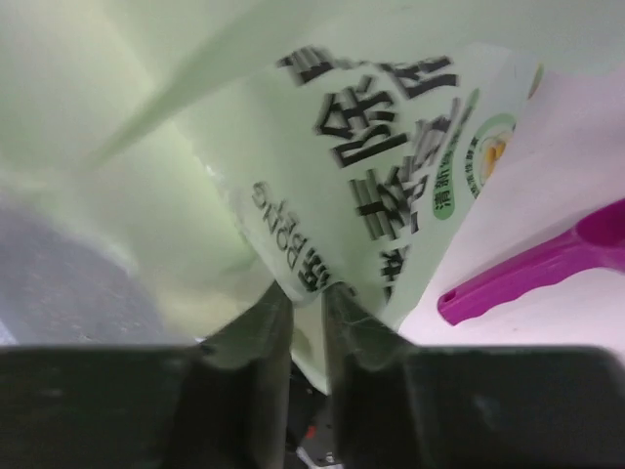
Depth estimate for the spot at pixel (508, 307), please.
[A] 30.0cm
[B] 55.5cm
[A] 30.0cm
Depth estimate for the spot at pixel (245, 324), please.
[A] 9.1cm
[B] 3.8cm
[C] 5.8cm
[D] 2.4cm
[A] 9.1cm
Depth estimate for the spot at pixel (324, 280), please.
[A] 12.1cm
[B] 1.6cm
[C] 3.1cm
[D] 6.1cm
[A] 12.1cm
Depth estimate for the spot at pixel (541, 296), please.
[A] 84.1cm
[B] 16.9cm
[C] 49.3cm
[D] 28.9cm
[D] 28.9cm
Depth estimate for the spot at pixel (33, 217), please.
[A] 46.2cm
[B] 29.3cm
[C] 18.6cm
[A] 46.2cm
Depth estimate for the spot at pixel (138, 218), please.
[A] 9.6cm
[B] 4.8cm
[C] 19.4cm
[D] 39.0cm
[D] 39.0cm
